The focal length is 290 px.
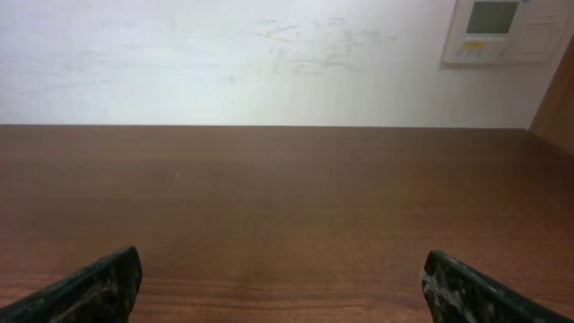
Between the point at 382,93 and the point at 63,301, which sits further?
the point at 382,93

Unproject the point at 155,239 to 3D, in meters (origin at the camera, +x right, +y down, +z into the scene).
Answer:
(-0.149, 0.091, 0.334)

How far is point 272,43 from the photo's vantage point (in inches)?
21.49

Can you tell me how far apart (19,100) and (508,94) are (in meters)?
1.008

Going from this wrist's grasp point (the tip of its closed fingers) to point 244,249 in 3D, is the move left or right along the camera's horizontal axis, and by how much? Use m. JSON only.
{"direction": "left", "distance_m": 0.045}

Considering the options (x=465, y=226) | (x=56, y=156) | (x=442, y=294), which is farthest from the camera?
(x=56, y=156)

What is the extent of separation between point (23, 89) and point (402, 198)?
730mm

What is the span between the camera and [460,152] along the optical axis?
53.8 cm

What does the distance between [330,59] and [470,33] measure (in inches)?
10.30

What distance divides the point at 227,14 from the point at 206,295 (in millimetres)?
461

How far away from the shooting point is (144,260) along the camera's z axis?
0.307 metres

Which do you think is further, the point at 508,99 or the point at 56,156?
the point at 508,99

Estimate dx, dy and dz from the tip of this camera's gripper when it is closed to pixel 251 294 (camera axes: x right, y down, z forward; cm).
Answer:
(-3.1, 9.3, 18.1)

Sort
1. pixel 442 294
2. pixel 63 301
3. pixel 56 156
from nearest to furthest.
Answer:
pixel 63 301
pixel 442 294
pixel 56 156

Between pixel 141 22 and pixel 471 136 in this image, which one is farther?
pixel 471 136

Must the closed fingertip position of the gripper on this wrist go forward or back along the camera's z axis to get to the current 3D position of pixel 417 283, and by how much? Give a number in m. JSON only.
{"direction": "forward", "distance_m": 0.195}

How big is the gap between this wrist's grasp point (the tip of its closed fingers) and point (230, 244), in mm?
252

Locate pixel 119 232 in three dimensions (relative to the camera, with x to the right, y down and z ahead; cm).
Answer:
(-19.5, 8.6, 34.2)

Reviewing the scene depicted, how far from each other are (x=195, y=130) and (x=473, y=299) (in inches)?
22.96

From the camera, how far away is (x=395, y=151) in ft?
1.768

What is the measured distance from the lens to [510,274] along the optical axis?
0.994 ft

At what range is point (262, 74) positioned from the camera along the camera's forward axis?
0.574 metres

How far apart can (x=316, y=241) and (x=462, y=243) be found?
0.566 feet

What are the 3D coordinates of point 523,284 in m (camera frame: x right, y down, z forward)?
(0.242, 0.126, 0.292)

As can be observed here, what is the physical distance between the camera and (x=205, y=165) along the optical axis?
0.479m

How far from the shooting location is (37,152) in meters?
0.507

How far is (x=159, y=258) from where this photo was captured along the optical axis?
310 mm
